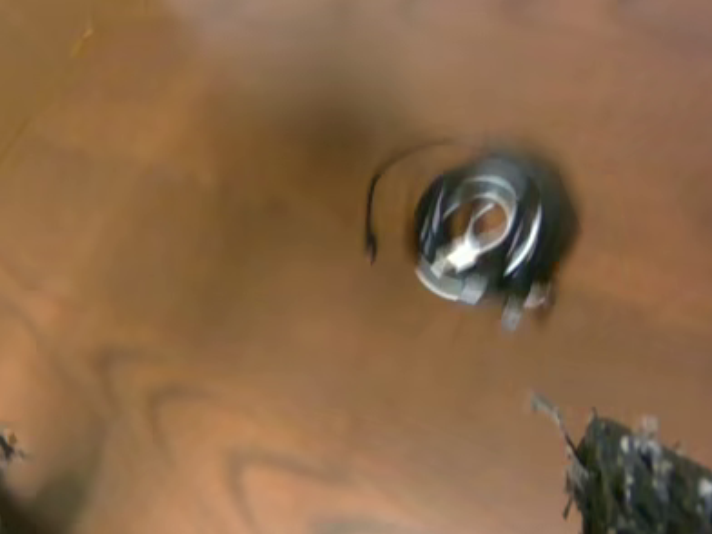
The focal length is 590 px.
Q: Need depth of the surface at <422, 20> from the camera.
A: 59.2 cm
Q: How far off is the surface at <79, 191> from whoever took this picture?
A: 72.6 cm
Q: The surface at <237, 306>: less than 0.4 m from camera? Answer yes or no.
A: no
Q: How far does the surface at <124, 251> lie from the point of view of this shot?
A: 62.6 cm
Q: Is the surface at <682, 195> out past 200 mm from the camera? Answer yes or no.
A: yes
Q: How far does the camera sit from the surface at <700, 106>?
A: 43.4 cm
